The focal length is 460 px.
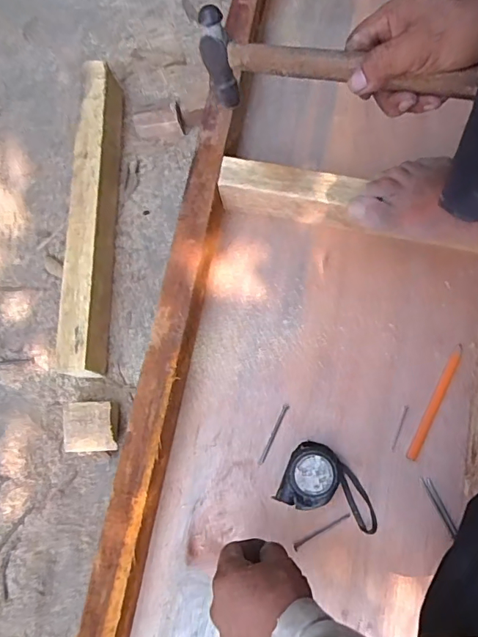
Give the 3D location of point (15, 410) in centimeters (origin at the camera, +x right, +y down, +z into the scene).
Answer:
(-27.8, 12.0, 61.5)

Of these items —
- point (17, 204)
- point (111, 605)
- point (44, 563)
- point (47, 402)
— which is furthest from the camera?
point (17, 204)

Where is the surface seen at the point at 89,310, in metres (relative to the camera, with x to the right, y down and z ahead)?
(-0.176, -0.006, 0.587)

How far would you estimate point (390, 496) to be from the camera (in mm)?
482

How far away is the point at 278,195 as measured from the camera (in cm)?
54.8

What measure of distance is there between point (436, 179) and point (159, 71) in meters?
0.463

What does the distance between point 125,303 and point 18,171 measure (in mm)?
265

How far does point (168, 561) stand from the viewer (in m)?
0.493

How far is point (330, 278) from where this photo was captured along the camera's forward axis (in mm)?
567

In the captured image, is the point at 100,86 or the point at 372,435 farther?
the point at 100,86

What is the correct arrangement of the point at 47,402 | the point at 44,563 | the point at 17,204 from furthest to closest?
the point at 17,204
the point at 47,402
the point at 44,563

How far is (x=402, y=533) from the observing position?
46.8 centimetres

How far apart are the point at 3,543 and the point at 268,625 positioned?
39.4 cm

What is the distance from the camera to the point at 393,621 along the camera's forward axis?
44.4 cm

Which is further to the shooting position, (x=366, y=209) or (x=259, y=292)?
(x=259, y=292)

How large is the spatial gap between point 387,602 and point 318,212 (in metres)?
0.446

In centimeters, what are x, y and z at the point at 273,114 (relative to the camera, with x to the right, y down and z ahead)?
(5.1, -26.2, 62.7)

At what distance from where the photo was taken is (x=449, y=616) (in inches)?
11.68

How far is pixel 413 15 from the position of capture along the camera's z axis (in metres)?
0.366

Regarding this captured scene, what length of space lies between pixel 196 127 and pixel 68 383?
1.320 ft

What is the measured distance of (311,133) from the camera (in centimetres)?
64.1

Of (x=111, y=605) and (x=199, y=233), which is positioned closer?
(x=111, y=605)

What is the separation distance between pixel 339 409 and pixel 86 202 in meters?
0.408
